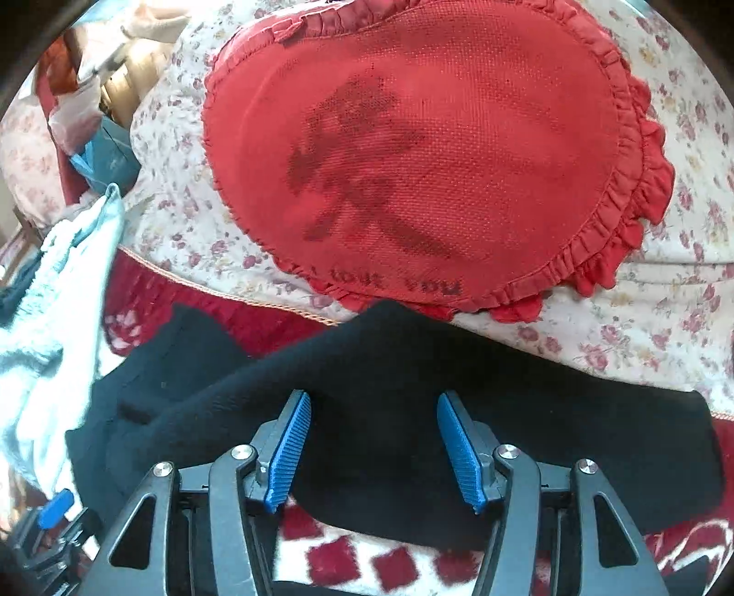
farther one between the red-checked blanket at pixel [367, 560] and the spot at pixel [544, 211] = spot at pixel [544, 211]
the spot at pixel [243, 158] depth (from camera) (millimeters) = 185
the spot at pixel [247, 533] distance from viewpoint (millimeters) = 47
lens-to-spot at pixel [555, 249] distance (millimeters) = 157
